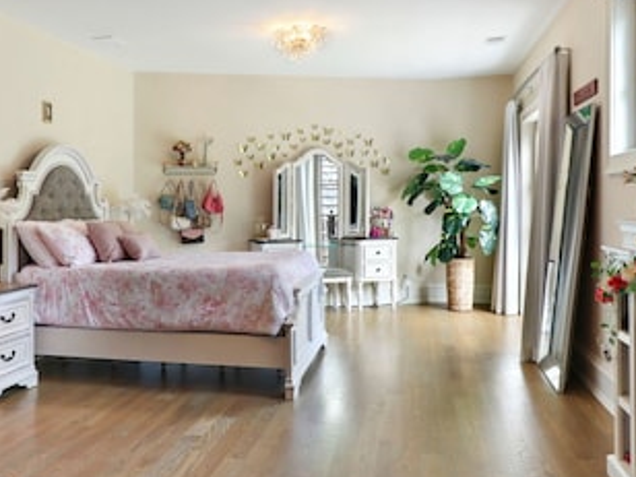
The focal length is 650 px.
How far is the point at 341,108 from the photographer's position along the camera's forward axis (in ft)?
25.1

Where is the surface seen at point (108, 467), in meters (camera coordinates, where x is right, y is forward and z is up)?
(-0.97, 2.89, -1.05)

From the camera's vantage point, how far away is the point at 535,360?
5.12 m

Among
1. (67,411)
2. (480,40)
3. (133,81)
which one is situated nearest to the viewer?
(67,411)

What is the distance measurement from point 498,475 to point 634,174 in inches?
55.7

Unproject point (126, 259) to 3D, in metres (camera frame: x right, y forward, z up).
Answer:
(-1.57, 5.13, -0.17)

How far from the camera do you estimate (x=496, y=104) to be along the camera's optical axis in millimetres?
7768

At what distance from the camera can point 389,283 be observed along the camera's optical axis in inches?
302

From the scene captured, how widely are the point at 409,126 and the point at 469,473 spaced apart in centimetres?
532

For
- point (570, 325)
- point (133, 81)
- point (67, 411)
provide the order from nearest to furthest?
point (67, 411), point (570, 325), point (133, 81)

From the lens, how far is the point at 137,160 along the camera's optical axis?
7.23 meters

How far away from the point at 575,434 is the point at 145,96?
557cm

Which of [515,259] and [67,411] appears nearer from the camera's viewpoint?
[67,411]

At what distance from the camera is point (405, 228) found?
25.9ft

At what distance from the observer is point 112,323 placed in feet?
14.1

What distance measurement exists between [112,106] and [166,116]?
81 centimetres

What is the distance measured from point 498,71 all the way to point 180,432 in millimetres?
5702

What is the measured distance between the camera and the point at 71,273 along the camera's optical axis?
14.2 feet

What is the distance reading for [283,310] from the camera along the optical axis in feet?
13.5

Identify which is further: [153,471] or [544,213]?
[544,213]

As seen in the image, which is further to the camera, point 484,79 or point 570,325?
point 484,79

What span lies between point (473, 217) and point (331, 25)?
3396 mm

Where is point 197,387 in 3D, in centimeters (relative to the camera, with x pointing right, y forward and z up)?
(-82, 429, -99)
